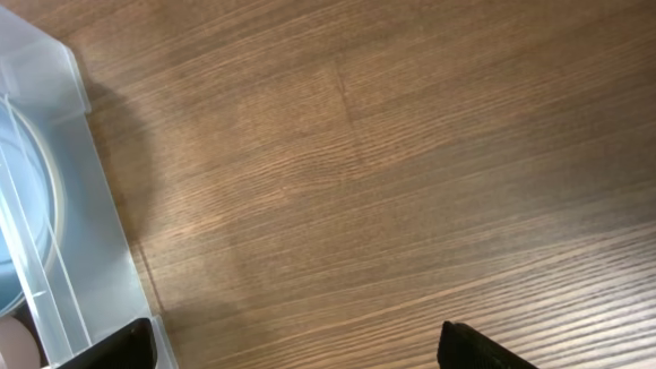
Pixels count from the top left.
Q1. How far away is the container at (95, 260) from the hand's fingertips? Answer in meters. A rough figure will do. Number only.
A1. 0.27

